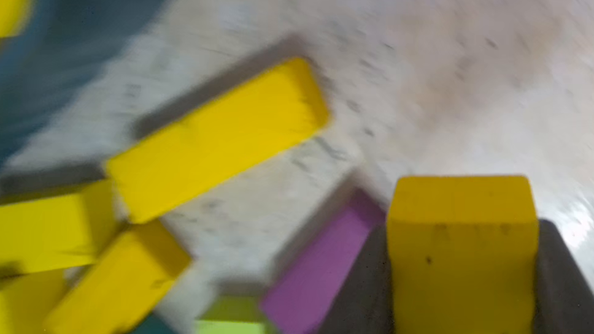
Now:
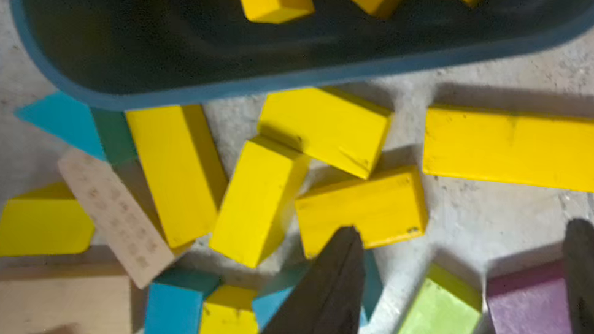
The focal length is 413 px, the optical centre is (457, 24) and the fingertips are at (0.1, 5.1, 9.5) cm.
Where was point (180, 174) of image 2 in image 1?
out of view
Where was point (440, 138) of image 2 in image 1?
[130, 183]
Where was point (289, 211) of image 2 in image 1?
out of view
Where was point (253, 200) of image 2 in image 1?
out of view
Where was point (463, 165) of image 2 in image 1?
[169, 193]
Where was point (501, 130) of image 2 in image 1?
[180, 138]
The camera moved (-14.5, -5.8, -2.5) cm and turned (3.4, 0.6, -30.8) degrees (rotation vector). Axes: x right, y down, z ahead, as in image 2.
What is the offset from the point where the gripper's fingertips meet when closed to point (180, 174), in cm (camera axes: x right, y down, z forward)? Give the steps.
In image 1: out of view, so can't triangulate
Estimated depth ≈ 20.4 cm
Right of the camera ≈ -13.8 cm
Down from the camera ≈ 7.0 cm
Offset = (right, down, depth) - fingertips = (-13.8, 7.0, 20.4) - (0.1, 5.1, 9.5) = (-13.9, 1.9, 10.9) cm
If I closed now, would that point be between the fingertips? no
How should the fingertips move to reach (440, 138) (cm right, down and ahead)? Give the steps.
In image 1: (130, 183)
Lens distortion: small
With the camera's turn undone = (130, 183) rotated by (-3.4, -0.6, 30.8) degrees = (77, 15)
Disparity in x = 77 - 440 = -363 px
Pixels from centre = 77 - 457 = -380 px
Depth = (focal length · move right - pixels from centre · move ahead) / disparity = (413 · (-14.5) - (-380) · (-2.5)) / (-363) = (-5988.5 - 950) / (-363) = -6938.5 / (-363) = 19.1 cm
Right of the camera ≈ -0.8 cm
Down from the camera ≈ 4.9 cm
Offset = (right, down, depth) - fingertips = (-0.8, 4.9, 19.1) - (0.1, 5.1, 9.5) = (-0.9, -0.2, 9.6) cm
If I closed now, would that point be between the fingertips? no
